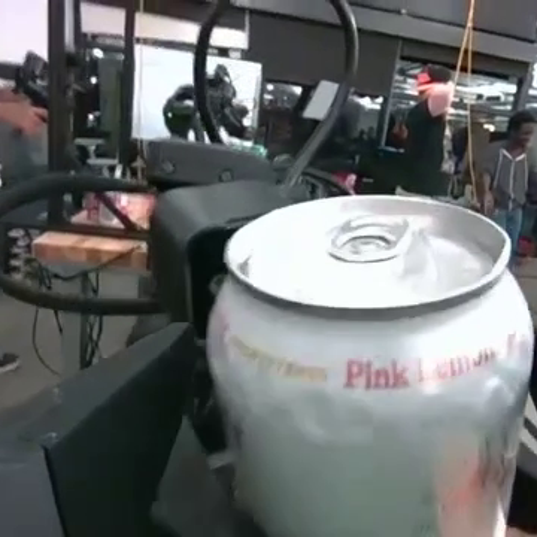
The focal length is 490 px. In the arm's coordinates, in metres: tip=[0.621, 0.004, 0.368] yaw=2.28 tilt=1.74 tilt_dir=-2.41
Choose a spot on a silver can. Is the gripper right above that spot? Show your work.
Silver can: at (370, 342)
Spot straight below the gripper: (369, 345)
Error right in the picture ≈ -0.005 m
Error up in the picture ≈ -0.030 m
Picture right, in the arm's axes = (cos(yaw), sin(yaw)) = (cos(2.28), sin(2.28)) = (-0.651, 0.759)
Picture up, in the arm's axes = (-sin(yaw), cos(yaw)) = (-0.759, -0.651)
Move = error right × picture right + error up × picture up = -0.005 × (-0.651, 0.759) + (-0.030) × (-0.759, -0.651) = (0.026, 0.016) m
Goal = tip + move = (0.621, 0.004) + (0.026, 0.016) = (0.647, 0.020) m
Distance to move = √(0.026² + 0.016²) = 0.031 m
Lined up (within 0.02 m)? 0.031 ≥ 0.02, so no
